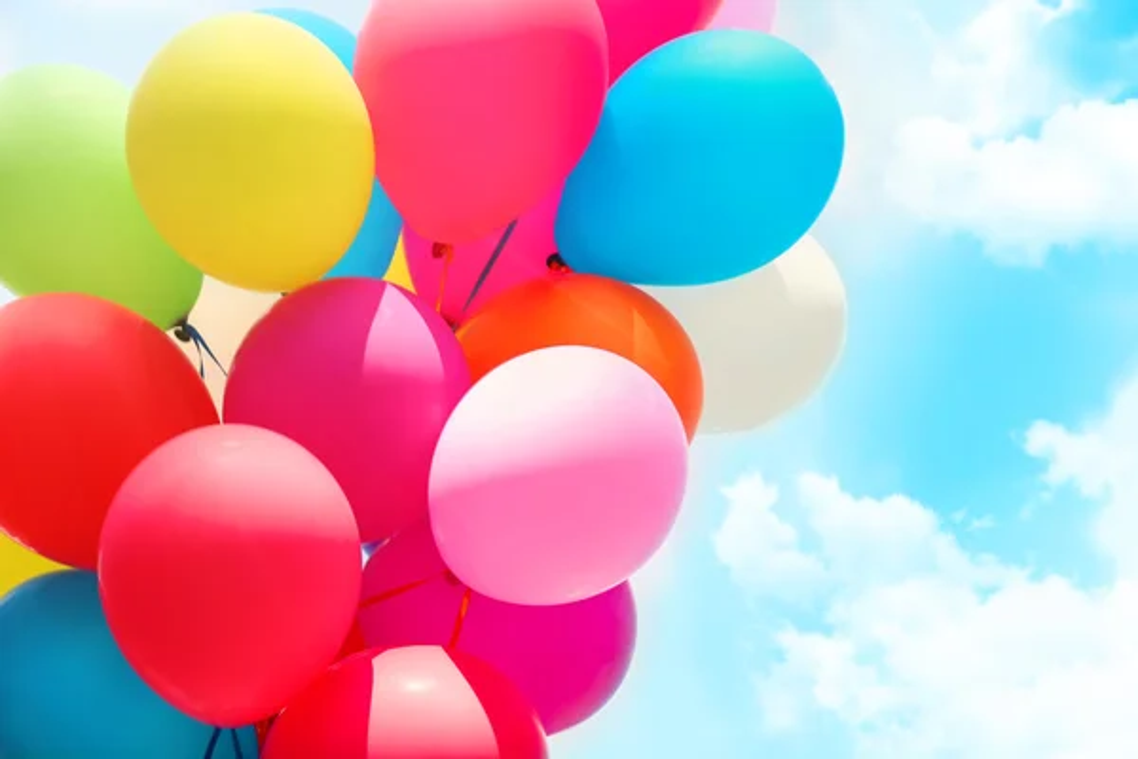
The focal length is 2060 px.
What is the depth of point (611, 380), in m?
1.87
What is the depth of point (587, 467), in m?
1.84
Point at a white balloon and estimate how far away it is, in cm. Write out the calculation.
Pixel: (763, 336)
Edges: (700, 431), (829, 259)
Size in pixels = √((829 - 700)² + (431 - 259)²) = 215 px
Real size ≈ 23.8 cm
Depth = focal length × real size / size in pixels = 2060 × 23.8 / 215 = 228.0 cm
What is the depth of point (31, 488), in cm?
192.1
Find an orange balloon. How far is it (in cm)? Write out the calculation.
Pixel: (588, 329)
Edges: (478, 310), (697, 355)
Size in pixels = √((697 - 478)² + (355 - 310)²) = 224 px
Real size ≈ 22.4 cm
Depth = focal length × real size / size in pixels = 2060 × 22.4 / 224 = 206.0 cm
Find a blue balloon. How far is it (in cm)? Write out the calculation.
Pixel: (704, 164)
Edges: (568, 262), (822, 76)
Size in pixels = √((822 - 568)² + (262 - 76)²) = 315 px
Real size ≈ 31.5 cm
Depth = focal length × real size / size in pixels = 2060 × 31.5 / 315 = 206.0 cm
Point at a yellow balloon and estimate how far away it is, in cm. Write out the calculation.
Pixel: (253, 152)
Edges: (207, 21), (298, 287)
Size in pixels = √((298 - 207)² + (287 - 21)²) = 281 px
Real size ≈ 26.3 cm
Depth = focal length × real size / size in pixels = 2060 × 26.3 / 281 = 192.8 cm
